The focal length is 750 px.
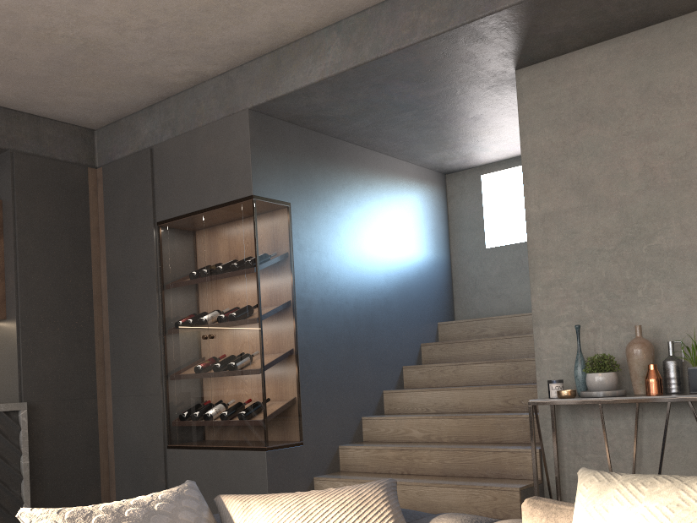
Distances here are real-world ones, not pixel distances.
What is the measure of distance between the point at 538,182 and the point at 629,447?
5.19 feet

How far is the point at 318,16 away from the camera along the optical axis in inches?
174

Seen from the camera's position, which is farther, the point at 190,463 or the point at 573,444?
the point at 190,463

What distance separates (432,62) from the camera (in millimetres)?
4393

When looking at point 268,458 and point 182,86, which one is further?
point 182,86

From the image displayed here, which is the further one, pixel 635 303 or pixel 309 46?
pixel 309 46

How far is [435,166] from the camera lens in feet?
21.3

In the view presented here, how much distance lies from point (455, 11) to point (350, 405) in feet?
8.87

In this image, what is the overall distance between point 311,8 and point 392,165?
78.2 inches

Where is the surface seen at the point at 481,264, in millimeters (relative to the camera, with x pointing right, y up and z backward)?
(1147, -25, -6481)

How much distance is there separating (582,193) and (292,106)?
1.91m

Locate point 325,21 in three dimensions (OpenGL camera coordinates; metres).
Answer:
(-0.13, 1.38, -4.49)

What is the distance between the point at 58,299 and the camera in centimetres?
551

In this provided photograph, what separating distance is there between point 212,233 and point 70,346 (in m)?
1.48

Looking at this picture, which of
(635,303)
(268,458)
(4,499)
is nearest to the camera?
(635,303)

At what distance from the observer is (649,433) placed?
12.7ft

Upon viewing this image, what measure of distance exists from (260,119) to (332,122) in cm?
54

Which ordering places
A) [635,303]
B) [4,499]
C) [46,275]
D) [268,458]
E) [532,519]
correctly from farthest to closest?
[46,275]
[4,499]
[268,458]
[635,303]
[532,519]

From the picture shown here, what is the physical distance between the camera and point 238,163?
4.94 m

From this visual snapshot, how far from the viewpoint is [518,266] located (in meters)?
6.26

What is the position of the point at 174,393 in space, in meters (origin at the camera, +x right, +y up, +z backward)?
(-1.23, -0.93, -5.21)

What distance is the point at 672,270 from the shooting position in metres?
3.88

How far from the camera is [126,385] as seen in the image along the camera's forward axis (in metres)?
5.52
